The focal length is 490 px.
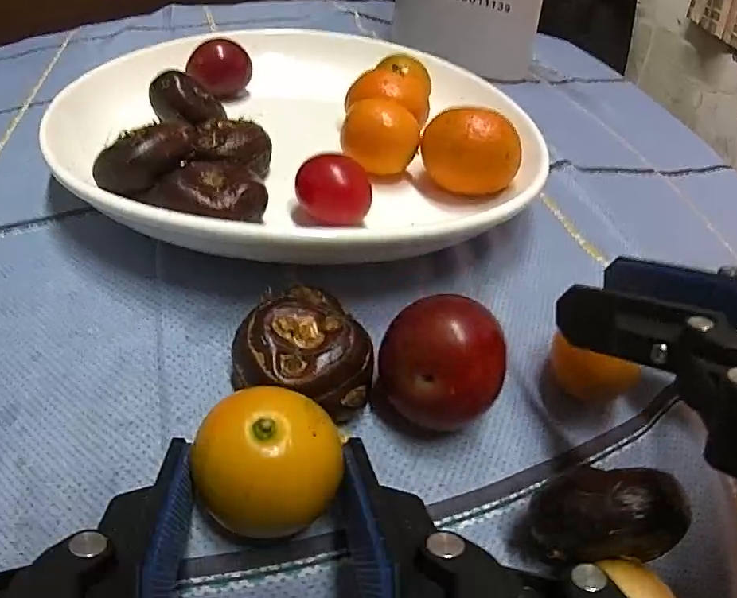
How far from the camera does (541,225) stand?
243 mm

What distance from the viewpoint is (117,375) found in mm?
141

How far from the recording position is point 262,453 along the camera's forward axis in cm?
9.5

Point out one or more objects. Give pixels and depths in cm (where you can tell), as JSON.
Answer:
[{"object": "pale yellow fruit", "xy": [650, 597]}, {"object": "water chestnut", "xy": [302, 351]}, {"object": "small yellow-orange citrus", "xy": [268, 474], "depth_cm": 9.5}, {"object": "red plum", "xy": [443, 360], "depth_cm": 13.2}, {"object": "white plate", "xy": [192, 231], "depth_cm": 14.2}]

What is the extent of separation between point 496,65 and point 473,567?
426mm

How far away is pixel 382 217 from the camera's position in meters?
0.208

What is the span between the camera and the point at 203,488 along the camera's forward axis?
98mm

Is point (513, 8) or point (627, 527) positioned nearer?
point (627, 527)

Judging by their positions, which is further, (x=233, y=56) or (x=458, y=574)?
(x=233, y=56)

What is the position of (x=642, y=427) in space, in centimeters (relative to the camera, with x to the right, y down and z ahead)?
(10.8, 4.5, 16.3)

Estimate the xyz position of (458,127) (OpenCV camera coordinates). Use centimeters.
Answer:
(4.1, -7.4, 20.2)

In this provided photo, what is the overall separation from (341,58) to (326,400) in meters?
0.275

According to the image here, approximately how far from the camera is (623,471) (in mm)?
112

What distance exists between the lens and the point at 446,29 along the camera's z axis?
0.382 metres

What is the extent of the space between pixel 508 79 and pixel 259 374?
1.306 feet

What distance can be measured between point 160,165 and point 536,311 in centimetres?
15.9

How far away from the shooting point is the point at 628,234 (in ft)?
0.838

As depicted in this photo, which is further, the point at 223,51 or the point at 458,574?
the point at 223,51
